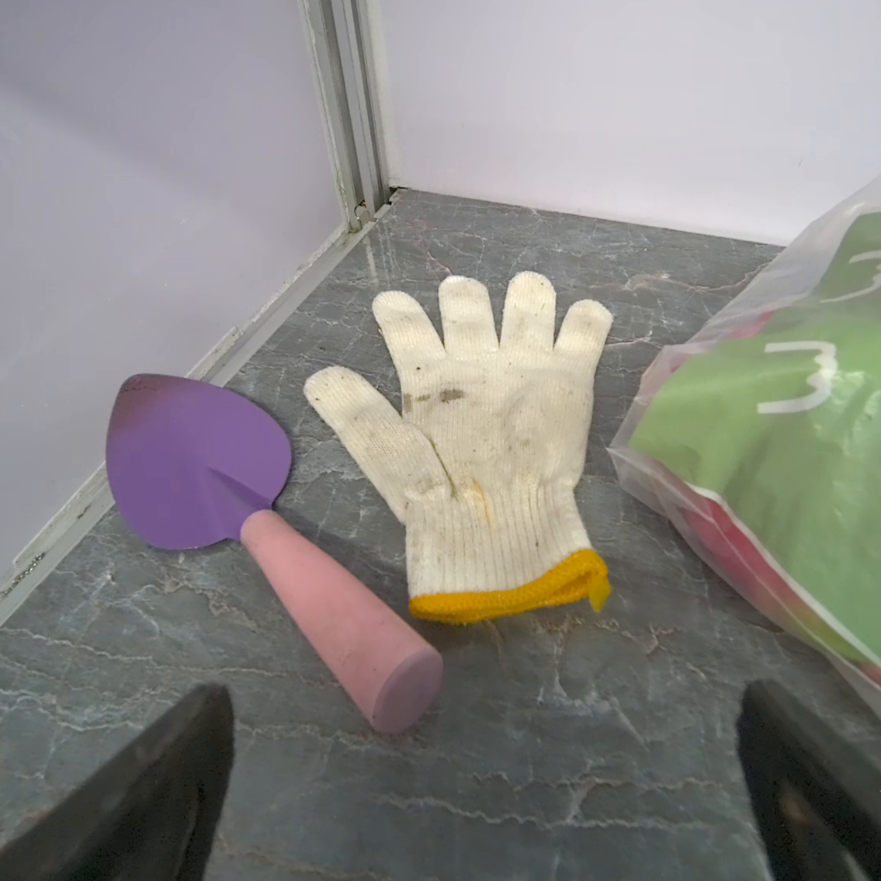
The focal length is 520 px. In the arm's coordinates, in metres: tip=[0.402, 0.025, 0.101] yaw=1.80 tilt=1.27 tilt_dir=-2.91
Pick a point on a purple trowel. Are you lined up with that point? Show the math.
Purple trowel: at (206, 474)
Where the gripper would land if lowered straight down: (478, 824)
Error right in the picture: about -0.123 m
Error up in the picture: about 0.120 m
Picture right, in the arm's axes = (cos(yaw), sin(yaw)) = (cos(1.80), sin(1.80)) = (-0.227, 0.974)
Picture up, in the arm's axes = (-sin(yaw), cos(yaw)) = (-0.974, -0.227)
Move = error right * picture right + error up * picture up = -0.123 * (-0.227, 0.974) + 0.120 * (-0.974, -0.227) = (-0.089, -0.147) m
Target = tip + move = (0.402, 0.025) + (-0.089, -0.147) = (0.313, -0.122) m
Length of the move = sqrt((-0.089)^2 + (-0.147)^2) = 0.172 m
Lined up (within 0.02 m)? 0.172 >= 0.02, so no
